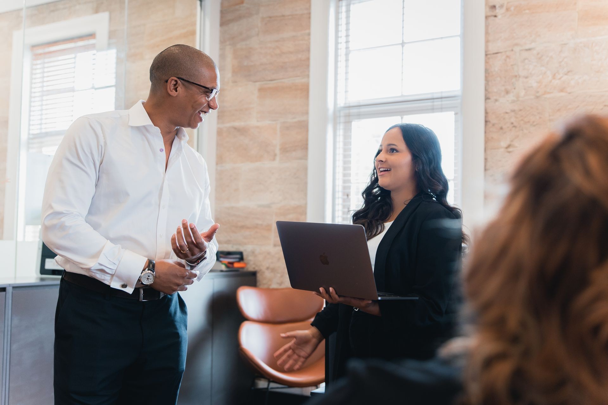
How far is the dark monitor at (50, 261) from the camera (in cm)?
262.9
